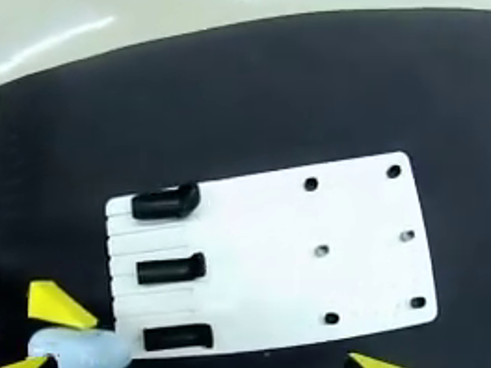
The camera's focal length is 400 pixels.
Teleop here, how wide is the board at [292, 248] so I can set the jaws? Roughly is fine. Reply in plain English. Side to side, the width of the board at [292, 248] is about 16cm.
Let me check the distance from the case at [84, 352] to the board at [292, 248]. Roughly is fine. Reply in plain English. The estimated distance from the board at [292, 248] to the case at [84, 352] is 21cm.
